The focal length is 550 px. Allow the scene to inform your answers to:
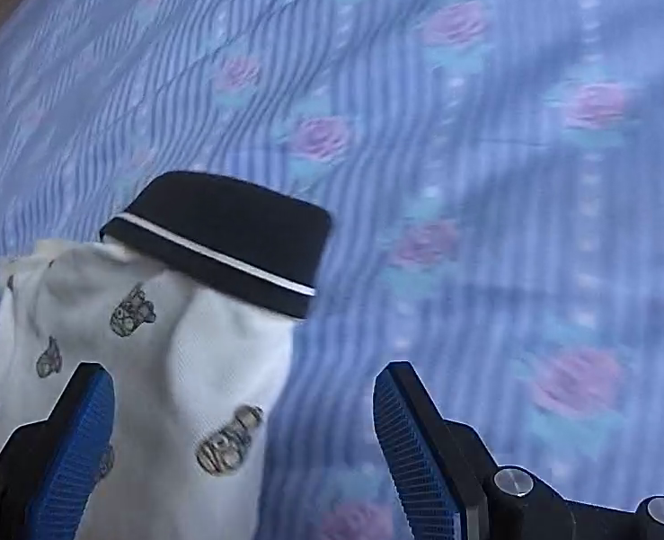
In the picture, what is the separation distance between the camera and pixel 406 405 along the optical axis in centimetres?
9.7

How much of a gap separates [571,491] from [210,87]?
201 mm

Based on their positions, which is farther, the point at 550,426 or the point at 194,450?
the point at 194,450

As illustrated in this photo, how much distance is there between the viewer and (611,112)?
0.136m

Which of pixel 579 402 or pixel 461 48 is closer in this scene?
pixel 579 402

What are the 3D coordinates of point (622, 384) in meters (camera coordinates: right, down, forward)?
(0.066, 0.026, 0.111)

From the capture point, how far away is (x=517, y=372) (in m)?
0.125

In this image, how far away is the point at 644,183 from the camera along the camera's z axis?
12.5 centimetres

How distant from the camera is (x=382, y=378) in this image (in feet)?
0.356

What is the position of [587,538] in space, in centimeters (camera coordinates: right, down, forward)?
(4.0, 4.1, 7.1)

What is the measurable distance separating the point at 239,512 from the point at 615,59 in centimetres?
16.5

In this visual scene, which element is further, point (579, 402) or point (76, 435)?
point (579, 402)

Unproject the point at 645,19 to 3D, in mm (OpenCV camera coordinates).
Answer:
(99, -72, 137)

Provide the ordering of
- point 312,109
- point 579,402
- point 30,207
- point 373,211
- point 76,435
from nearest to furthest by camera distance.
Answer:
point 76,435
point 579,402
point 373,211
point 312,109
point 30,207

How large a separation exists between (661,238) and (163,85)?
23.4 cm

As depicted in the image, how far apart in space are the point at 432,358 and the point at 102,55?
31.6 centimetres

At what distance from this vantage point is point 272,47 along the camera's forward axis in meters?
0.214

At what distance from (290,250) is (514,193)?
66mm

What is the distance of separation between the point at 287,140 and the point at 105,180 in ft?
0.333

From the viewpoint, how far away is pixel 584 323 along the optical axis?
121 mm

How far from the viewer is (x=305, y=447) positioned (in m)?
0.145

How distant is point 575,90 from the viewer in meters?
0.144

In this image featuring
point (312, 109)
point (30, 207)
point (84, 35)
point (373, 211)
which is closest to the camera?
point (373, 211)
